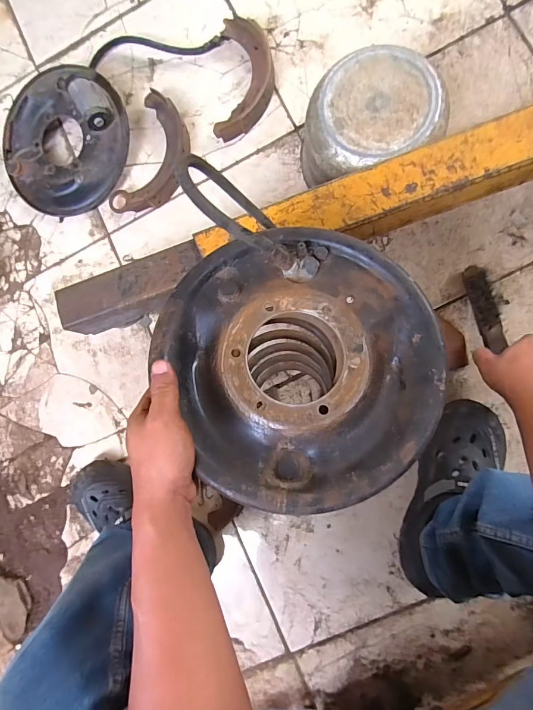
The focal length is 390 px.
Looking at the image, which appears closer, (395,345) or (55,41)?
(395,345)

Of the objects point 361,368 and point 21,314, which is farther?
point 21,314

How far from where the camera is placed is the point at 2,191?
2.551ft

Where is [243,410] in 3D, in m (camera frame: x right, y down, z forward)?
(-0.021, 0.051, 0.354)

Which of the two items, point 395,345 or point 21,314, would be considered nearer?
point 395,345

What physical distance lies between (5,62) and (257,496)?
3.322 feet

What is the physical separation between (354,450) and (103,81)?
30.47 inches

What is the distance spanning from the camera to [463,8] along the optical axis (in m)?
0.651

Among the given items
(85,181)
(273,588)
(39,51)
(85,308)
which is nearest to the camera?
(85,308)

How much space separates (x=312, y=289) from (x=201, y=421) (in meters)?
0.168

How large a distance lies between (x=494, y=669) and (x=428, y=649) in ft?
0.295

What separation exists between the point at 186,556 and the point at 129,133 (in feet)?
2.423

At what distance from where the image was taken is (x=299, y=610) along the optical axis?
630 millimetres

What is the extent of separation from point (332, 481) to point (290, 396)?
341mm

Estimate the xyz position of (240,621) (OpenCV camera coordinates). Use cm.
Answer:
(-4.3, 44.7, 64.7)

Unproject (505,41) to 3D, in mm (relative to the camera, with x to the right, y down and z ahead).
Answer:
(398, -521, 642)

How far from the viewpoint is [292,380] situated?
2.194 feet

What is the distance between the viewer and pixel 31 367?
750 mm

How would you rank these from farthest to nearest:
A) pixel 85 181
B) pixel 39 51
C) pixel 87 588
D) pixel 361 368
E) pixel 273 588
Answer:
pixel 39 51, pixel 85 181, pixel 273 588, pixel 87 588, pixel 361 368

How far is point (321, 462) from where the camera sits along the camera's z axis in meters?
0.346

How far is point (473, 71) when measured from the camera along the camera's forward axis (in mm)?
645

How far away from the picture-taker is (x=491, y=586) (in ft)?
1.467

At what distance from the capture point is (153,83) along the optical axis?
28.98 inches
